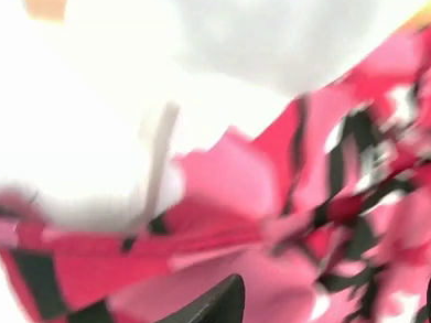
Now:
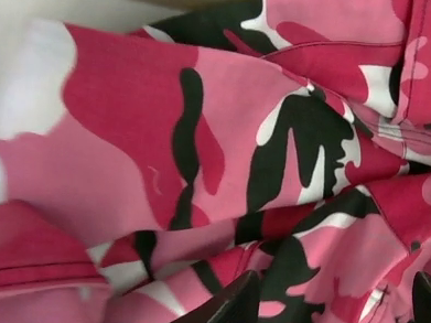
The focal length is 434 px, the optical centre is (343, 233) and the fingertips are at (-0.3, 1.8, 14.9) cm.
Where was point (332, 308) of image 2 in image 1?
[396, 262]
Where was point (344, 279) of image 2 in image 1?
[404, 238]
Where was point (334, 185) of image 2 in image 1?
[379, 177]
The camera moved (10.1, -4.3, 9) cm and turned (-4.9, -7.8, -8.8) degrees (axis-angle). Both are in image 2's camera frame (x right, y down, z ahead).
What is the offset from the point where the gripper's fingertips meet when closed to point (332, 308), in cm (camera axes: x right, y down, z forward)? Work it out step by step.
Match in image 1: (396, 262)
Lens distortion: small
Corrected for the turn = (396, 262) rotated by (4.9, 7.8, 8.8) degrees = (455, 238)
Parallax in x = 455 - 332 = 123 px
Pixels from centre = 455 - 343 = 112 px
Depth = (focal length * move right - pixels from centre * move ahead) / parallax = (434 * 10.1 - 112 * 9) / 123 = (4383.4 - 1008) / 123 = 3375.4 / 123 = 27.4 cm
Right of the camera = (x - centre x) * depth / focal length = (332 - 343) * 27.4 / 434 = -0.7 cm
Down from the camera = (y - centre y) * depth / focal length = (308 - 233) * 27.4 / 434 = 4.7 cm
From the fingertips = (right, down, depth) - fingertips = (-0.7, 4.7, 27.4) - (-0.3, 1.8, 14.9) = (-0.4, 2.9, 12.5) cm
Would closing now pinch that exact spot? no
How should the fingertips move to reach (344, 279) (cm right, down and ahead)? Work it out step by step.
Match in image 1: (404, 238)
Lens distortion: small
Corrected for the turn = (404, 238) rotated by (4.9, 7.8, 8.8) degrees = (467, 215)
Parallax in x = 467 - 344 = 123 px
Pixels from centre = 467 - 343 = 124 px
Depth = (focal length * move right - pixels from centre * move ahead) / parallax = (434 * 10.1 - 124 * 9) / 123 = (4383.4 - 1116) / 123 = 3267.4 / 123 = 26.6 cm
Right of the camera = (x - centre x) * depth / focal length = (344 - 343) * 26.6 / 434 = 0.1 cm
Down from the camera = (y - centre y) * depth / focal length = (279 - 233) * 26.6 / 434 = 2.8 cm
From the fingertips = (right, down, depth) - fingertips = (0.1, 2.8, 26.6) - (-0.3, 1.8, 14.9) = (0.4, 1.0, 11.7) cm
Would closing now pinch that exact spot? no
